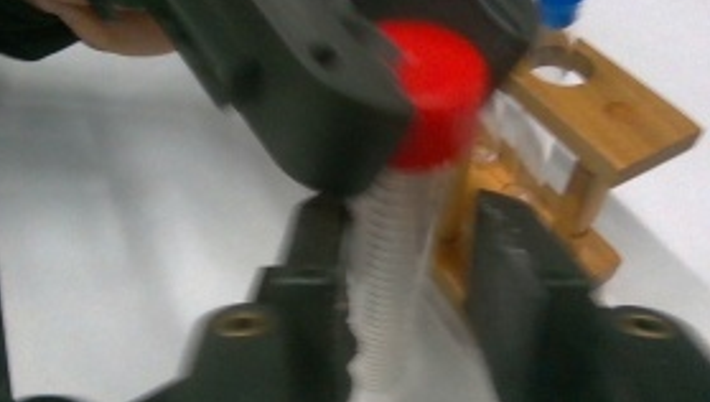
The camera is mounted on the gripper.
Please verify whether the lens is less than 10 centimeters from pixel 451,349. No
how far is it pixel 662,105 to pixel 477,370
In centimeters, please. 11.3 centimeters
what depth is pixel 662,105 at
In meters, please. 0.174 meters
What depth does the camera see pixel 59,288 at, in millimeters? 236 millimeters
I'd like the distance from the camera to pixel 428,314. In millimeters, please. 224 millimeters
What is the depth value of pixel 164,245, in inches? 9.8 inches
